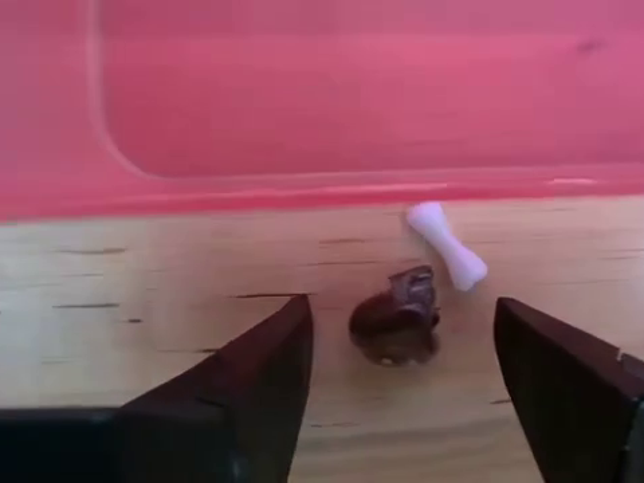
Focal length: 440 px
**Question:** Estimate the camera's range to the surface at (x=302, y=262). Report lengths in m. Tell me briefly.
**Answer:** Roughly 0.108 m from the viewpoint.

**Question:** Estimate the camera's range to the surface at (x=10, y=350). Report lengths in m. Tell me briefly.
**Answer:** Roughly 0.111 m from the viewpoint.

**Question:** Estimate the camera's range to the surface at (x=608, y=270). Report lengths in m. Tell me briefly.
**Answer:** Roughly 0.107 m from the viewpoint.

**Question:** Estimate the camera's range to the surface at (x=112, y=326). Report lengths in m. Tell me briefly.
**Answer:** Roughly 0.110 m from the viewpoint.

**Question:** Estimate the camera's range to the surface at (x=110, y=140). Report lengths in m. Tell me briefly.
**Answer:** Roughly 0.108 m from the viewpoint.

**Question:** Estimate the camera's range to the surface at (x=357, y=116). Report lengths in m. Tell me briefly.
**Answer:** Roughly 0.106 m from the viewpoint.

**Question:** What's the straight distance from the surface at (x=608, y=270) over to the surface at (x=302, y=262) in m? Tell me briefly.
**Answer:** Close to 0.080 m.

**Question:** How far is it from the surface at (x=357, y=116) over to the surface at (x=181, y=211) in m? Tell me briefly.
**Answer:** Around 0.048 m, point to point.

